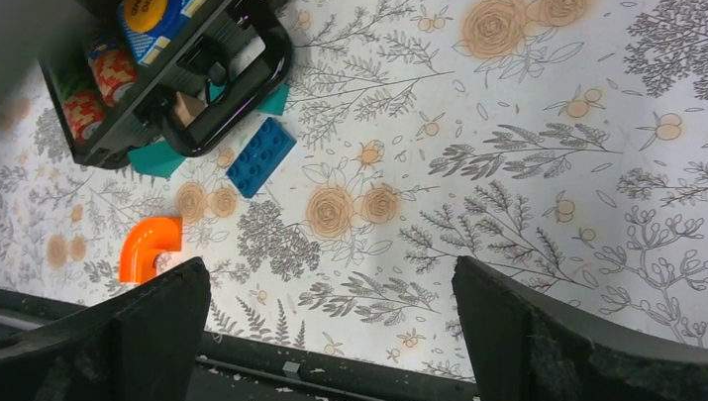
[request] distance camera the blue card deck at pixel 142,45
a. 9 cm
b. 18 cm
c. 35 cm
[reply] c
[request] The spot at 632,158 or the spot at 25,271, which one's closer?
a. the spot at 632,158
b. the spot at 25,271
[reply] a
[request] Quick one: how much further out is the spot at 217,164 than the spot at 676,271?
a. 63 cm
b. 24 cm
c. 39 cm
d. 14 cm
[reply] d
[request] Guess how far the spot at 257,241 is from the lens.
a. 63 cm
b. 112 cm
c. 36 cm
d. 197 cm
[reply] c
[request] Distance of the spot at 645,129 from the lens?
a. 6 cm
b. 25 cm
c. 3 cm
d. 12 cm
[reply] b
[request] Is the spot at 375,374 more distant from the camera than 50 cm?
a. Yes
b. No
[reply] b
